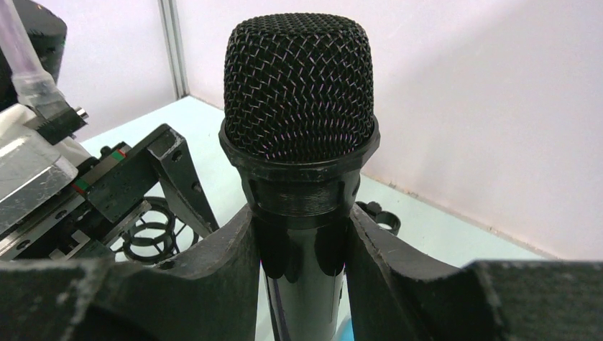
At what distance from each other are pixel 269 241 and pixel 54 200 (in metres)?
0.127

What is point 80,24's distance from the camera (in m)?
0.648

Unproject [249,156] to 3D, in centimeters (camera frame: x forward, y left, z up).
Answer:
(8.4, 1.4, 0.4)

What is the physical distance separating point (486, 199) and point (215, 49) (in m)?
0.705

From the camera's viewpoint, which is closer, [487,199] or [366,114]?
[366,114]

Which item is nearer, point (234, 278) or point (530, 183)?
point (234, 278)

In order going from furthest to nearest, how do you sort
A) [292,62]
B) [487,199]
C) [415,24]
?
[487,199] → [415,24] → [292,62]

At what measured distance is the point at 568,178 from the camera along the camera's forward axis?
1.634ft

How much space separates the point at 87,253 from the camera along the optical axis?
19.6cm

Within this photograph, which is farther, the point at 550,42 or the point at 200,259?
the point at 550,42

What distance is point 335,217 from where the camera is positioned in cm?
10.1

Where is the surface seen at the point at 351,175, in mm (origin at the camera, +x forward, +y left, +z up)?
(90, -14, -1)

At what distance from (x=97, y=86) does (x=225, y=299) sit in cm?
83.8

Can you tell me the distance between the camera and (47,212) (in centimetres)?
15.8

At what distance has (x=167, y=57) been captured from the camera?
85.5cm

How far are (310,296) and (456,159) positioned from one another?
0.548m

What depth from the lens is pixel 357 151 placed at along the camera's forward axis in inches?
3.37

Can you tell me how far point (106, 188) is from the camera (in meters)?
0.173

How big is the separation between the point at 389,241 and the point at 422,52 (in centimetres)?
51.7

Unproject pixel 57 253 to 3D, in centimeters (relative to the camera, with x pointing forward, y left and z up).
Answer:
(18.8, 14.9, -5.1)

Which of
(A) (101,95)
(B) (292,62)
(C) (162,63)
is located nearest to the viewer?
(B) (292,62)

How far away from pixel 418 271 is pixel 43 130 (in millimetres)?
137

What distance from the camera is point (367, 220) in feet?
0.376
